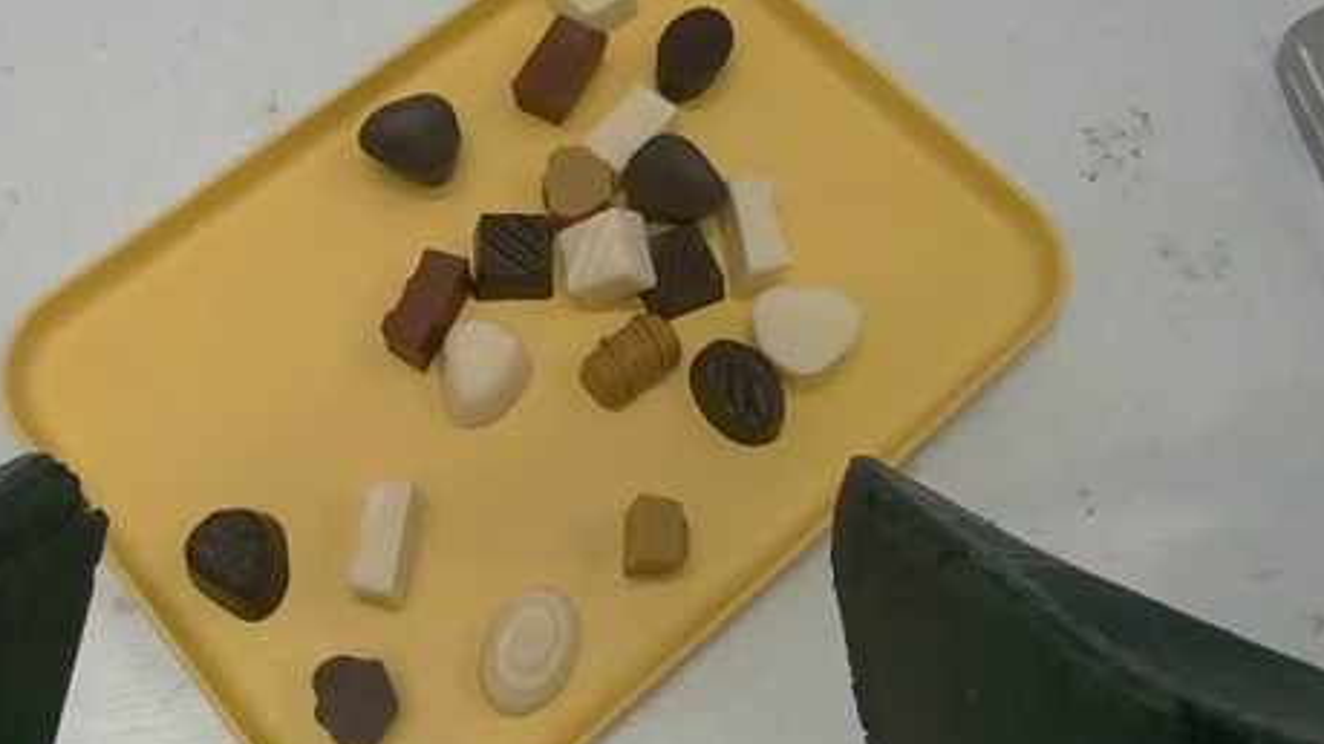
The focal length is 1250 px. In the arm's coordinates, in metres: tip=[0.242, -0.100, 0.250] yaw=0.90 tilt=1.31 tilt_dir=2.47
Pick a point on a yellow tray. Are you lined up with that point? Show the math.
Yellow tray: pixel (206, 379)
Where the gripper would land if lowered straight down: (474, 731)
Offset right in the picture ≈ -0.090 m
Offset up in the picture ≈ 0.110 m
Picture right, in the arm's axes = (cos(yaw), sin(yaw)) = (cos(0.90), sin(0.90)) = (0.622, 0.783)
Picture up, in the arm's axes = (-sin(yaw), cos(yaw)) = (-0.783, 0.622)
Move = offset right · picture right + offset up · picture up = -0.090 · (0.622, 0.783) + 0.110 · (-0.783, 0.622) = (-0.142, -0.002) m
Goal = tip + move = (0.242, -0.100) + (-0.142, -0.002) = (0.100, -0.102) m
Length of the move = √((-0.142)² + (-0.002)²) = 0.142 m
Lined up (within 0.02 m)? 0.142 ≥ 0.02, so no
